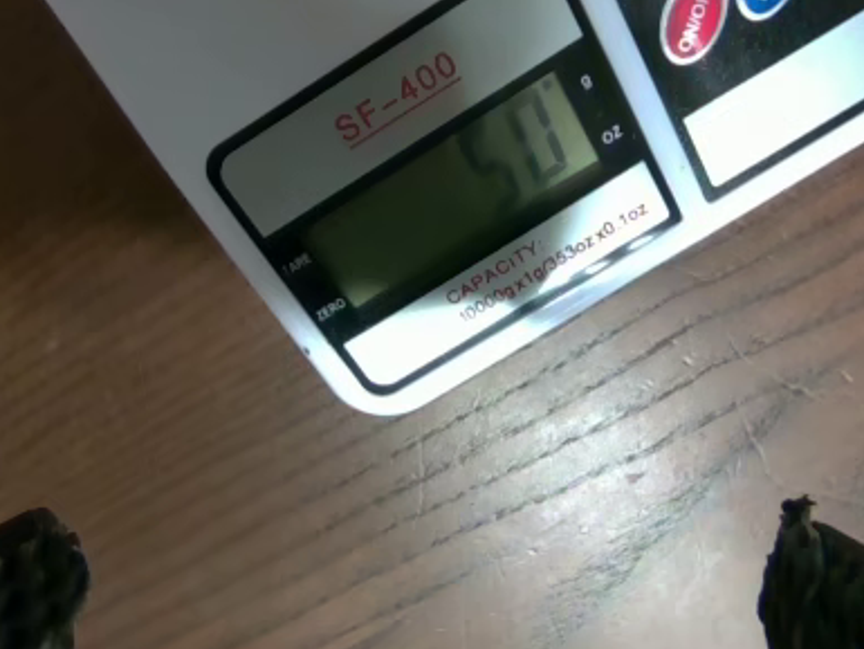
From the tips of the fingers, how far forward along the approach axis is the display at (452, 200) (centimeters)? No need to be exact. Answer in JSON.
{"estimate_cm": 5}
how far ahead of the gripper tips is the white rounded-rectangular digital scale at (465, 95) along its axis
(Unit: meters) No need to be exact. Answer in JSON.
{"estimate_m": 0.06}
